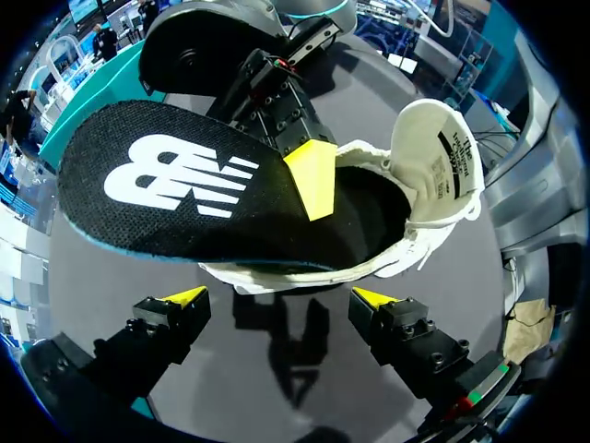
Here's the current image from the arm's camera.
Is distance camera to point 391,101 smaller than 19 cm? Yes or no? No
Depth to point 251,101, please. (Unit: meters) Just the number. 0.11
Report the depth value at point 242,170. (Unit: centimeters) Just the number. 8
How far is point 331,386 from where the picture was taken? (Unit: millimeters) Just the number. 150
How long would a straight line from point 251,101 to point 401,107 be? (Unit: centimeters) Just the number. 34
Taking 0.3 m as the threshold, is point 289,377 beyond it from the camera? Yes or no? No
